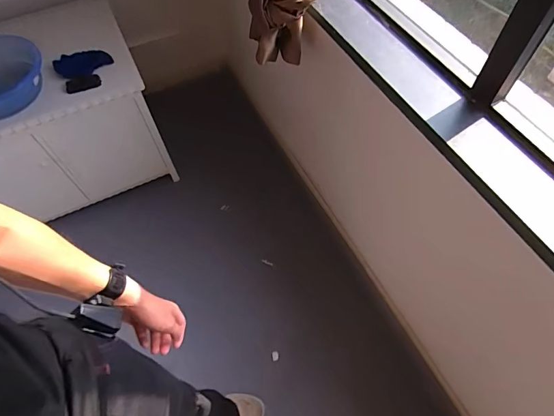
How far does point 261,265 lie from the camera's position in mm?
1698

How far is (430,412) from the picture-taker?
4.610ft

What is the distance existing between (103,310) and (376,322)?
1.18 metres

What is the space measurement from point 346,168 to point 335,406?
0.86 metres

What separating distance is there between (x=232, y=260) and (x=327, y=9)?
1107 mm

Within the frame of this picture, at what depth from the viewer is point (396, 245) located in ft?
5.07

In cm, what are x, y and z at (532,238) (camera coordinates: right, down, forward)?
(45.5, 5.1, 68.7)

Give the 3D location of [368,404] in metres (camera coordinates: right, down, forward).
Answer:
(0.324, 0.684, 1.447)

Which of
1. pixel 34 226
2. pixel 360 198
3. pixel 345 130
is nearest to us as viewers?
pixel 34 226

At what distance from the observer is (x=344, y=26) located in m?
1.02

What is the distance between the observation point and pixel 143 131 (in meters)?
1.49

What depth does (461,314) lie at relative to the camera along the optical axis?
4.595 ft

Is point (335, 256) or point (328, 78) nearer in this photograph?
point (328, 78)

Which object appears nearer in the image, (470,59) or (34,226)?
(34,226)

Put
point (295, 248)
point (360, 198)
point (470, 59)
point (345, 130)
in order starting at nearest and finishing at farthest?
point (470, 59) < point (345, 130) < point (360, 198) < point (295, 248)

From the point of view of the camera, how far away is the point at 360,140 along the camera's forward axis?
4.522 feet

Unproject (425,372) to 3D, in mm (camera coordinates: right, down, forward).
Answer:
(534, 578, 1449)

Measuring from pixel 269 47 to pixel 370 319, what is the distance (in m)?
1.08

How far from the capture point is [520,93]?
2.660 feet

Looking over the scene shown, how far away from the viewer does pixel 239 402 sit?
1.41 metres

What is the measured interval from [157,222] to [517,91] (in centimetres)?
150.5

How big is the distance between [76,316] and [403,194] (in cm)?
118.8

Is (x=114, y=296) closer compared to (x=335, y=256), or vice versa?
(x=114, y=296)
